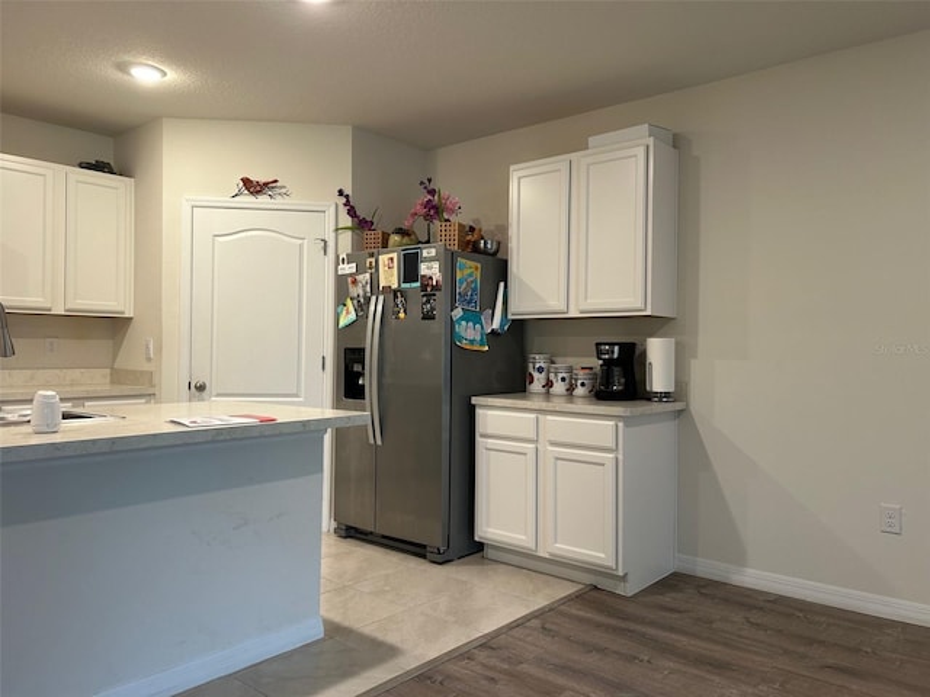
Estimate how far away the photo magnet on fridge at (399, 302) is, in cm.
391.0
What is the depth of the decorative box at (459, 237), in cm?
395.5
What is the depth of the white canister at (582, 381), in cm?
385.4
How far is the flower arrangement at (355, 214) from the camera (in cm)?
428.9
